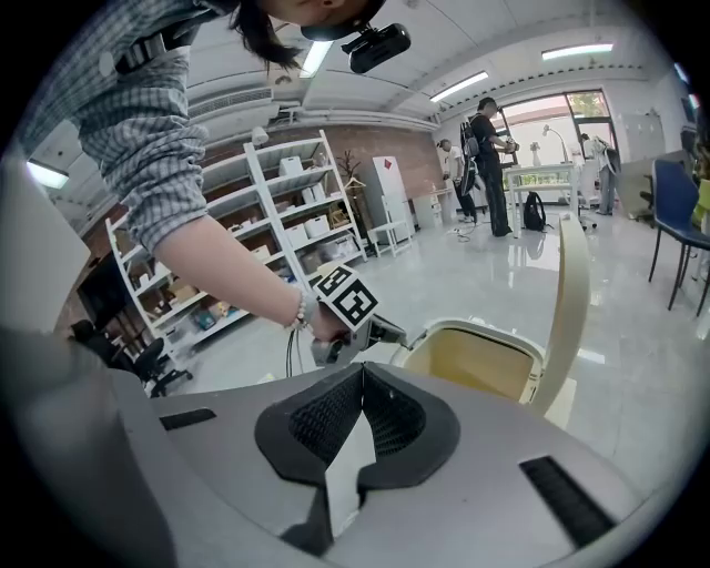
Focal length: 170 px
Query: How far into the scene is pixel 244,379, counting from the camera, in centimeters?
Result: ~101.5 centimeters.
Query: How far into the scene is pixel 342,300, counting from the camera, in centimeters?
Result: ~23.7 centimeters.
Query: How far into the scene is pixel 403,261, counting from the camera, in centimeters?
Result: ~207.7 centimeters.
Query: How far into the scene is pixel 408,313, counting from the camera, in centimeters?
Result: ~112.2 centimeters.
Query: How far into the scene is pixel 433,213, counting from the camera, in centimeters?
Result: ~334.3 centimeters.
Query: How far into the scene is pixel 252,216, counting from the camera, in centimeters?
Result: ~212.3 centimeters.
